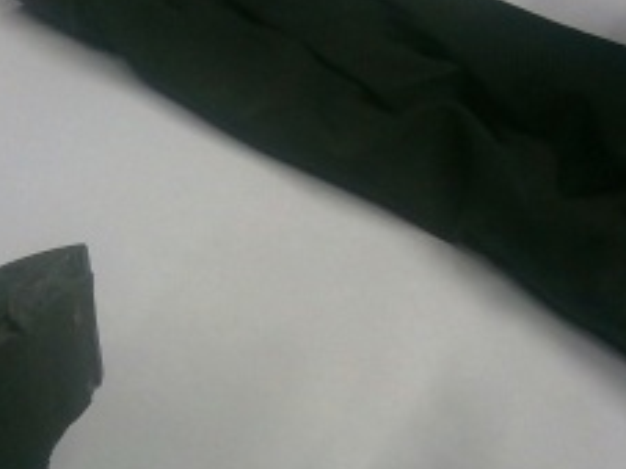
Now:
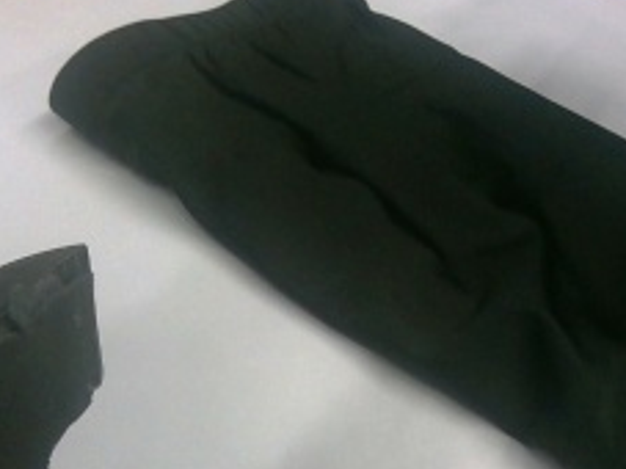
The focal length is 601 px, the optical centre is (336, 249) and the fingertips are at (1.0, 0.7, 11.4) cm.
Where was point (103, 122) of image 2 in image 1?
out of view
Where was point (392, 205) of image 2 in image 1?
[324, 58]
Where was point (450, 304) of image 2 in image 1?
[374, 117]
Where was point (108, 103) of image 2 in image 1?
out of view
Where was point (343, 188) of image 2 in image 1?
[282, 51]
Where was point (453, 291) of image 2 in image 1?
[378, 110]
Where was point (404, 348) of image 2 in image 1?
[326, 151]
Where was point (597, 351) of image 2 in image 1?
[512, 137]
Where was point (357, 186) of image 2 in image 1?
[294, 48]
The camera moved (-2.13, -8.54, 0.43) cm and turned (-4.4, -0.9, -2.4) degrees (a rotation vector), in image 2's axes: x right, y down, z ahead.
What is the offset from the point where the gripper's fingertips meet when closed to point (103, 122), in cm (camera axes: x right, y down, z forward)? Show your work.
Match in image 1: out of view, so can't triangulate
Estimated depth ≈ 24.0 cm
Right of the camera = (x − centre x) × depth ÷ focal length = (103 − 336) × 24.0 ÷ 601 = -9.3 cm
Down from the camera = (y − centre y) × depth ÷ focal length = (122 − 249) × 24.0 ÷ 601 = -5.1 cm
Offset = (right, down, depth) − fingertips = (-9.3, -5.1, 24.0) − (1.0, 0.7, 11.4) = (-10.3, -5.8, 12.6) cm
Would closing now pinch that exact spot? no
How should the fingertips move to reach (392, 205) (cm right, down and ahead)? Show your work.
Match in image 1: (324, 58)
Lens distortion: small
Corrected for the turn = (324, 58) rotated by (4.4, 0.9, 2.4) degrees = (342, 6)
Disparity in y = 6 − 205 = -199 px
Pixels from centre = 6 − 249 = -243 px
Depth = (focal length × move down − pixels from centre × move ahead) ÷ disparity = (601 × (-8.54) − (-243) × 0.43) ÷ (-199) = (-5132.54 − (-104.49)) ÷ (-199) = -5028.05 ÷ (-199) = 25.3 cm
Right of the camera = (x − centre x) × depth ÷ focal length = (392 − 336) × 25.3 ÷ 601 = 2.4 cm
Down from the camera = (y − centre y) × depth ÷ focal length = (205 − 249) × 25.3 ÷ 601 = -1.9 cm
Offset = (right, down, depth) − fingertips = (2.4, -1.9, 25.3) − (1.0, 0.7, 11.4) = (1.4, -2.6, 13.9) cm
Would closing now pinch that exact spot? no
